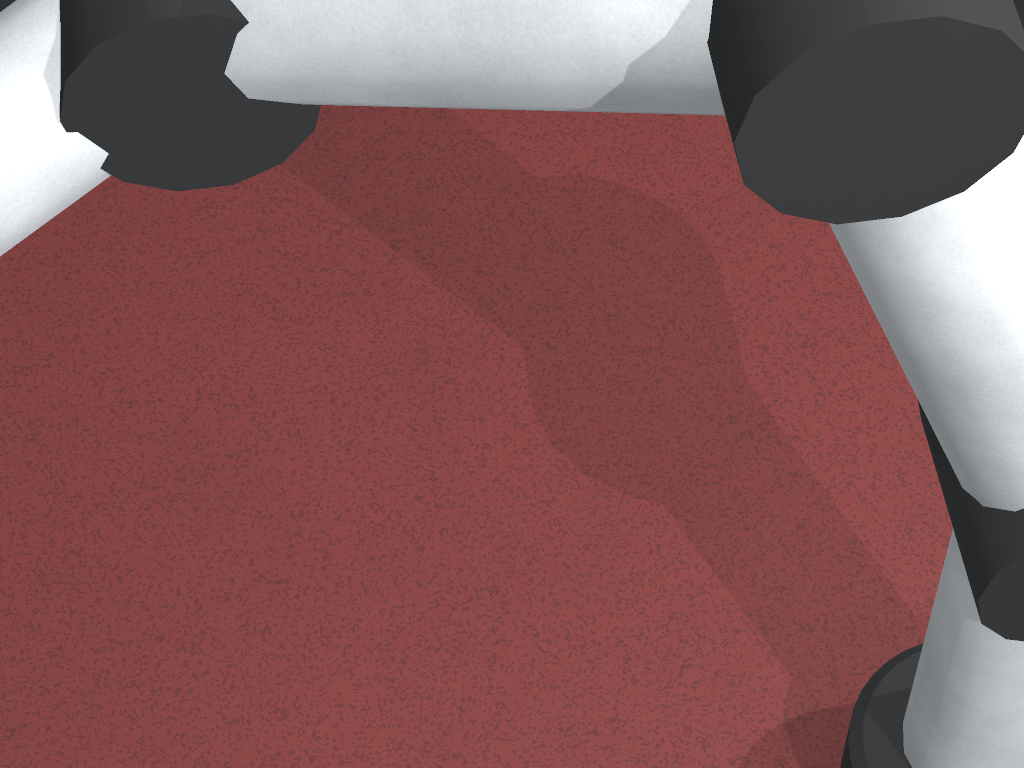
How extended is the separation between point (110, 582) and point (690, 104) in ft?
1.32

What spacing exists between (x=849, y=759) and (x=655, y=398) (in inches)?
6.50

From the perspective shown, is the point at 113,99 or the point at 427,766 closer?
the point at 113,99

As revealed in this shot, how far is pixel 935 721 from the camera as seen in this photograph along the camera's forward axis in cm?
73.9

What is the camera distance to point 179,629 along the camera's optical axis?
84.2 cm

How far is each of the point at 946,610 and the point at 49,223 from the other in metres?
0.39

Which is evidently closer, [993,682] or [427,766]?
[993,682]

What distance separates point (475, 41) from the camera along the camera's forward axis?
0.52 m

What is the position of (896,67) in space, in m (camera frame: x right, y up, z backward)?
(0.070, 0.057, -0.465)

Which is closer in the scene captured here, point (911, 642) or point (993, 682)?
point (993, 682)

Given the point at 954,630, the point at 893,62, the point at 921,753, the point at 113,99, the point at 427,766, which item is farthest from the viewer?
the point at 427,766

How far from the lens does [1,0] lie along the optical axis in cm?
192.6

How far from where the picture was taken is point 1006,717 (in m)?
0.72

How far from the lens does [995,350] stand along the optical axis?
0.56m

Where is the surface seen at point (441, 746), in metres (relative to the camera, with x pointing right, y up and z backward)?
(-0.022, -0.116, -0.817)

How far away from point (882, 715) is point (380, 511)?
18.8cm

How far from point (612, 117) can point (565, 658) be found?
0.23m

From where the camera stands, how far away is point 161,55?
551 millimetres

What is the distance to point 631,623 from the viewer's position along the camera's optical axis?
2.762 feet

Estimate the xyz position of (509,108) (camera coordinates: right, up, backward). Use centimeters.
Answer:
(-0.1, 5.8, -53.9)

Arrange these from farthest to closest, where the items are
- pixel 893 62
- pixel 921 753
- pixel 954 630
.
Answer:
pixel 921 753 → pixel 954 630 → pixel 893 62

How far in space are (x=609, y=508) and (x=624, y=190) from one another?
139mm

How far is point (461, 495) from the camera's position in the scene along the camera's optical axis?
0.87 meters
